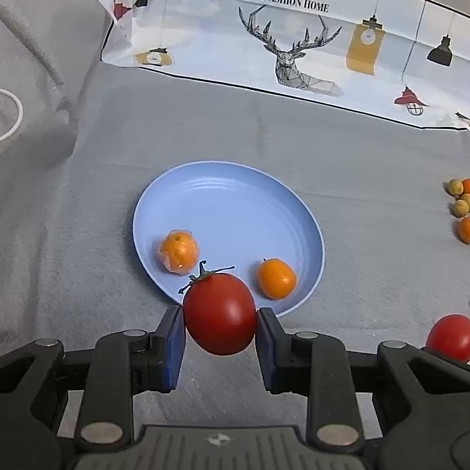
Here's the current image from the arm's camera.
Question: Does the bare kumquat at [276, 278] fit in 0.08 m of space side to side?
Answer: Yes.

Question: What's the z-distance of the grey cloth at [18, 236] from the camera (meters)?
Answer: Estimated at 0.312 m.

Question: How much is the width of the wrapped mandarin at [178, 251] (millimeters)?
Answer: Maybe 38 mm.

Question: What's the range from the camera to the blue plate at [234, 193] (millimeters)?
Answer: I'd say 448 mm.

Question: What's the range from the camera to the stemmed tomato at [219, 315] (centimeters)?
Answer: Approximately 13.4 cm.

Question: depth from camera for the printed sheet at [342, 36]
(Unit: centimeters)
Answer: 66.6 cm, roughly.

